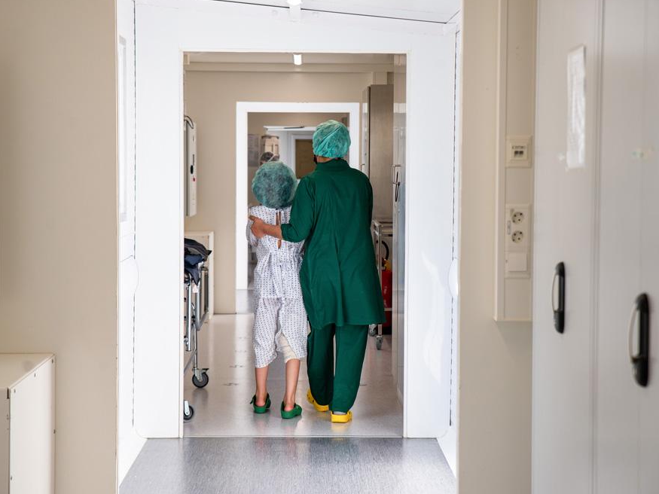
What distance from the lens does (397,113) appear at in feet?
16.2

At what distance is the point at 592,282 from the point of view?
2141mm

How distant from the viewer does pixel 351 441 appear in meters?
4.43

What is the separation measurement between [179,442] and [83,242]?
1.77 metres

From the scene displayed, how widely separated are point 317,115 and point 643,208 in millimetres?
11529

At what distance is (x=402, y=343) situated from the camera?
4.94 m

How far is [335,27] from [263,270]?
1489 millimetres

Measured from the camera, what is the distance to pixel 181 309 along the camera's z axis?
4244mm

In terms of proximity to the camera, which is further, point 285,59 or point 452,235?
point 285,59

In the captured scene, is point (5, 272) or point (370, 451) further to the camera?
point (370, 451)

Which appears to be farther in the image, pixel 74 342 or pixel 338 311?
pixel 338 311

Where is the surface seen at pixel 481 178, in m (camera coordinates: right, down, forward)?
(0.53, -0.24, 2.84)

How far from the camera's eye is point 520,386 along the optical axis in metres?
2.89

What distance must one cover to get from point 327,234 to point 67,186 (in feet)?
6.72

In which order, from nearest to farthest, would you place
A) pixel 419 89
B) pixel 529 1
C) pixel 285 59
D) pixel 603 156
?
pixel 603 156
pixel 529 1
pixel 419 89
pixel 285 59

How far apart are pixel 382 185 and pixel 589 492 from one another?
5355 mm

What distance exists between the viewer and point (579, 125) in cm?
222

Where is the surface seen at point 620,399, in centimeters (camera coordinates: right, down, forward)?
(69, 36, 193)

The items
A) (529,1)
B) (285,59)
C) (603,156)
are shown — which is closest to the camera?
(603,156)

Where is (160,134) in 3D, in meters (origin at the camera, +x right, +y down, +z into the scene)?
(-0.87, -0.58, 4.14)

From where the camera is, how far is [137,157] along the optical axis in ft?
13.5

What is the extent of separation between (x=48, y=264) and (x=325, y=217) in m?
2.07

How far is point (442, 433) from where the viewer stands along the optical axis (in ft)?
14.6
